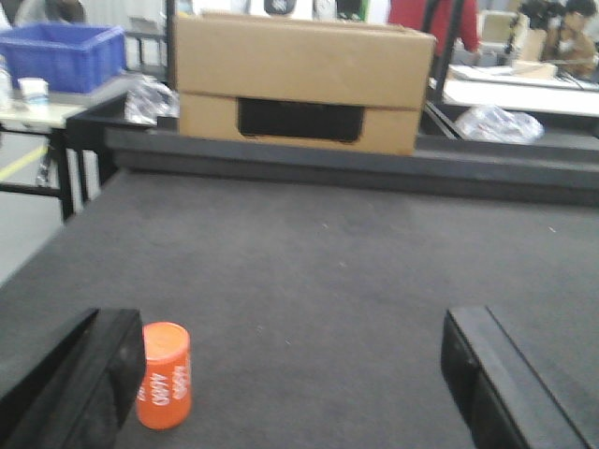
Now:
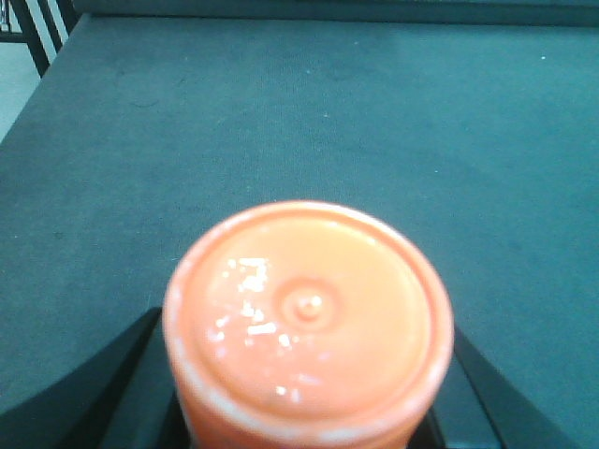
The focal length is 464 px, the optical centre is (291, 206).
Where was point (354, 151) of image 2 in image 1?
[371, 299]
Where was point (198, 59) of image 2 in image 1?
[222, 210]
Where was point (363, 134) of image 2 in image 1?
[380, 284]
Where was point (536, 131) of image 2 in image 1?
[559, 294]
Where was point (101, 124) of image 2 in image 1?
[119, 259]
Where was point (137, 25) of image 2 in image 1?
[168, 181]
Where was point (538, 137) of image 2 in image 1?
[562, 300]
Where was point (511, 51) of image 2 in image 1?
[521, 223]
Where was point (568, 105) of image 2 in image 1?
[586, 273]
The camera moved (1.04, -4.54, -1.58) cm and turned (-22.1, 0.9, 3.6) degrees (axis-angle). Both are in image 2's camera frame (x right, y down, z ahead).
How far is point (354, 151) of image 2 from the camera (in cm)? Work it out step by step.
Match in image 1: (371, 299)
Lens distortion: small
Corrected for the turn = (371, 299) rotated by (22.1, -0.9, -3.6) degrees = (363, 113)
Shift in y = 113 - 151 = -38 px
Pixels from centre = 113 - 206 = -93 px
Depth = (focal length * move down - pixels from centre * move ahead) / shift = (464 * (-4.54) - (-93) * (-1.58)) / (-38) = (-2106.56 - 146.94) / (-38) = -2253.5 / (-38) = 59.3 cm
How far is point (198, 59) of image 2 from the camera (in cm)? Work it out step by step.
Match in image 1: (222, 210)
Lens distortion: small
Corrected for the turn = (222, 210) rotated by (22.1, -0.9, -3.6) degrees = (204, 27)
Shift in y = 27 - 59 = -32 px
Pixels from centre = 27 - 206 = -179 px
Depth = (focal length * move down - pixels from centre * move ahead) / shift = (464 * (-4.54) - (-179) * (-1.58)) / (-32) = (-2106.56 - 282.82) / (-32) = -2389.38 / (-32) = 74.7 cm
